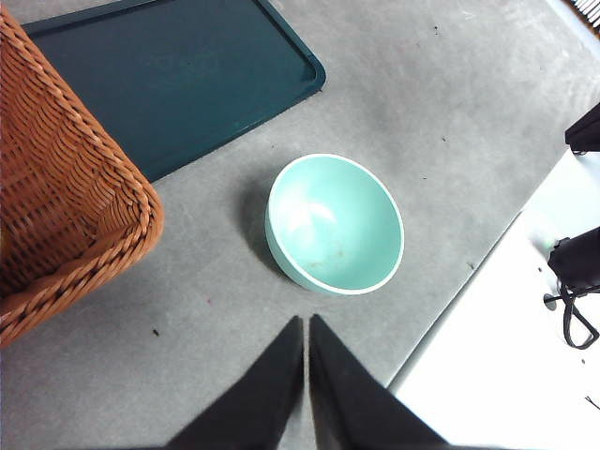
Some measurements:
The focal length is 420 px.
Is the camera closer to the surface at [227, 59] than to the surface at [562, 253]?

yes

How much more remote from the camera is the surface at [496, 303] than the surface at [337, 349]? Roughly is fine. Say it as you would aloud.

fourteen inches

depth from camera for the surface at [412, 203]
Roughly is fine. Say it as you would aloud.

eighteen inches

Relative to the camera, is the surface at [254, 389] nearer than the surface at [202, 405]?

yes

Estimate the true distance between the surface at [562, 253] and the surface at [337, 349]. Roughly is fine. Say it as you would aloud.

nineteen inches

What's the straight distance from the surface at [412, 203] over to the surface at [254, 389]? Roughly is fine. Say it as you would aloud.

sixteen inches

In three-dimensional space, how far apart are the surface at [496, 303] and the surface at [227, 59]? Roughly is fine. Say it as you would aloud.

fifteen inches

